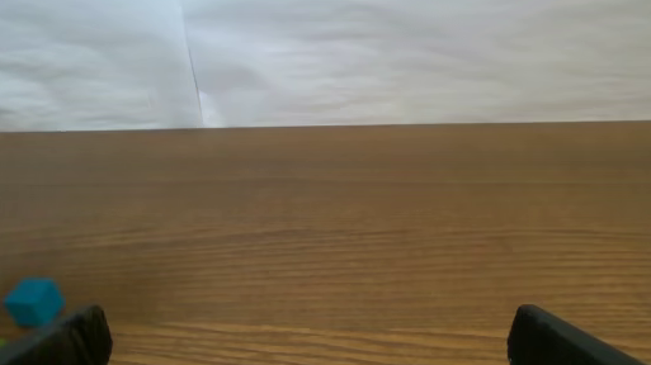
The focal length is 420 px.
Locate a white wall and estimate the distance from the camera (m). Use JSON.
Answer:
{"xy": [413, 42], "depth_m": 0.568}

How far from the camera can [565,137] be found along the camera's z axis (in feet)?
1.89

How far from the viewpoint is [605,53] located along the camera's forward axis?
1.848ft

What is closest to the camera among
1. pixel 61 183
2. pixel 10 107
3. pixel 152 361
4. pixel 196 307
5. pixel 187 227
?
pixel 152 361

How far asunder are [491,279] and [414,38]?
350mm

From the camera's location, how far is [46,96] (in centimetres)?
64.0

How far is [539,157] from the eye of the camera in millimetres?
530

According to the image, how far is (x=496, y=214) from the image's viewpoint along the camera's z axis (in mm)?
427

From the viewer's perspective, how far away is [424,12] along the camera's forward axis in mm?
547

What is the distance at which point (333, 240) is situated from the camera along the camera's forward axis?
401 millimetres

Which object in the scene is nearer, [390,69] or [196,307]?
[196,307]

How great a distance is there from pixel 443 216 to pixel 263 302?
0.673 feet

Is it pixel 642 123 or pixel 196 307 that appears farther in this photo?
pixel 642 123

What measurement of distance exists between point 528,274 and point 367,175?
0.21m

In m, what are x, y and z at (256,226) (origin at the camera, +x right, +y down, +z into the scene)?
(-0.071, 0.045, 0.426)

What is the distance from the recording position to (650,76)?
0.58 metres

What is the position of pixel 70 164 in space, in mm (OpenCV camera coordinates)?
(-356, -26, 564)

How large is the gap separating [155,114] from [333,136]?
0.932 feet

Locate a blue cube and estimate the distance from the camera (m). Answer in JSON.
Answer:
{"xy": [33, 302], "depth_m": 0.306}
